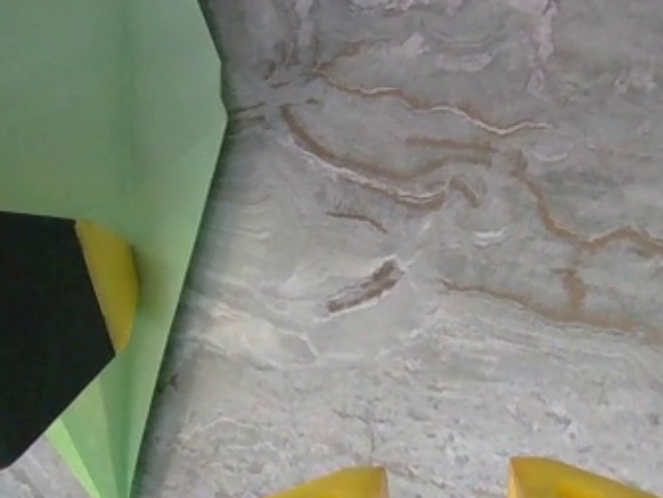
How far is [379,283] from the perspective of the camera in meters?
0.178

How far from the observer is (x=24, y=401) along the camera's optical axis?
0.617 ft

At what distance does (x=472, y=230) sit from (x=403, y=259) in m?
0.020

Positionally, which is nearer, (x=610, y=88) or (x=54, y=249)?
(x=610, y=88)

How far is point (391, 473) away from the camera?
0.591ft

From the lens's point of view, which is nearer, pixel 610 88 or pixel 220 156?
pixel 610 88

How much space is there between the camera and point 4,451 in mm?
185

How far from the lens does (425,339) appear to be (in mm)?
171

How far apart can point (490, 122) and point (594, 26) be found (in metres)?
0.028

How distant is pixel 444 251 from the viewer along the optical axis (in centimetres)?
16.5

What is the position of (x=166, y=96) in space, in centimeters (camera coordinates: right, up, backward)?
(-4.6, 4.3, -22.6)

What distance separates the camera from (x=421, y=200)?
0.553 feet

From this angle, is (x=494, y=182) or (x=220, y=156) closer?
(x=494, y=182)

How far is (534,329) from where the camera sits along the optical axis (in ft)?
0.499

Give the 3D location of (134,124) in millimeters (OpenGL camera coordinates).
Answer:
(-57, 37, -237)

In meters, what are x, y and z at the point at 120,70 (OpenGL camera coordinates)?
(-0.062, 0.053, -0.240)

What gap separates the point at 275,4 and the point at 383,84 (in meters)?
0.041

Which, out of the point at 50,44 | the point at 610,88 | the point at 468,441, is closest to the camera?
the point at 610,88

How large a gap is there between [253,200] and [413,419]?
0.229ft

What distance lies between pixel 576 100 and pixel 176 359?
13.9cm

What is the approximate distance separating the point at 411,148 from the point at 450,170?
12mm

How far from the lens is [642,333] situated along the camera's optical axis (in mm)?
137

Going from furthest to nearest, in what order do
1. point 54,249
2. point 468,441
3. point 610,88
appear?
1. point 54,249
2. point 468,441
3. point 610,88
